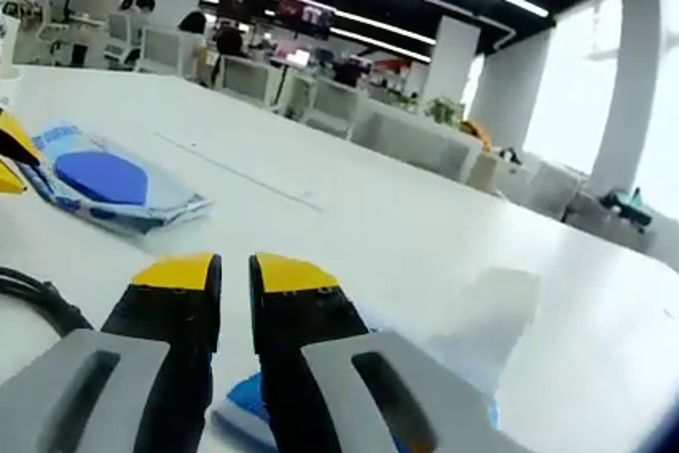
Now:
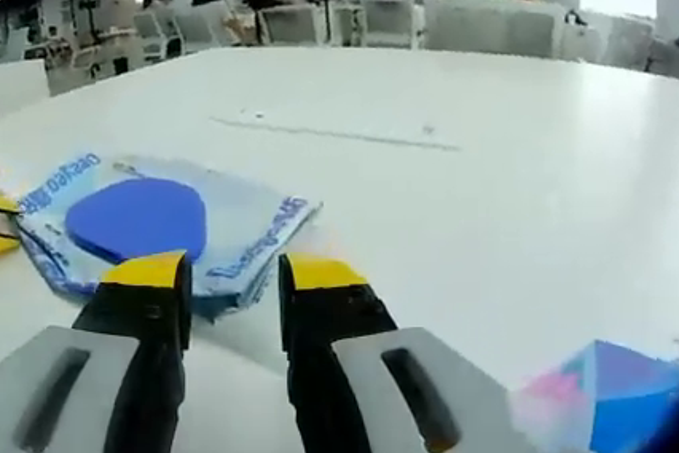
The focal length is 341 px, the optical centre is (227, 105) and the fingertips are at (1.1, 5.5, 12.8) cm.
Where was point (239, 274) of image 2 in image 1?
[166, 212]
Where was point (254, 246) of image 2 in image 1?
[173, 208]
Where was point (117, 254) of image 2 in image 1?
[91, 190]
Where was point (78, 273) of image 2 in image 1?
[62, 193]
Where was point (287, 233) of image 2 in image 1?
[193, 207]
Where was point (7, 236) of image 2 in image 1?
[13, 160]
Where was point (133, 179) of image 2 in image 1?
[103, 152]
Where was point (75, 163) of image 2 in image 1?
[64, 128]
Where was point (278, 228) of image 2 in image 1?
[189, 204]
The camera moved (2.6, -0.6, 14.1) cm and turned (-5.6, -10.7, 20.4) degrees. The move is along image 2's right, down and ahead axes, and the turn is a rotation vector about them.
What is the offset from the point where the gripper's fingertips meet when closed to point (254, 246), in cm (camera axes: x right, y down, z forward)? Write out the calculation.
Same point in image 1: (173, 208)
Lens distortion: small
Corrected for the turn = (173, 208) rotated by (5.6, 10.7, -20.4) degrees = (269, 174)
Disparity in y = 174 - 246 = -72 px
Pixels from centre = 174 - 105 = 69 px
Depth = (focal length * move down - pixels from centre * move ahead) / disparity = (341 * (-0.6) - 69 * 14.1) / (-72) = (-204.6 - 972.9) / (-72) = -1177.5 / (-72) = 16.4 cm
Right of the camera ~ 1.4 cm
Down from the camera ~ 7.3 cm
Offset = (right, down, depth) - fingertips = (1.4, 7.3, 16.4) - (1.1, 5.5, 12.8) = (0.3, 1.8, 3.6) cm
Would closing now pinch that exact spot? no
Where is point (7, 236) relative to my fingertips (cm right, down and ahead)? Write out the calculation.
Same point in image 1: (13, 160)
Lens distortion: too large to triangulate
Depth ~ 19.7 cm
Right of the camera ~ -16.1 cm
Down from the camera ~ 9.6 cm
Offset = (right, down, depth) - fingertips = (-16.1, 9.6, 19.7) - (1.1, 5.5, 12.8) = (-17.2, 4.1, 6.9) cm
Would closing now pinch that exact spot? no
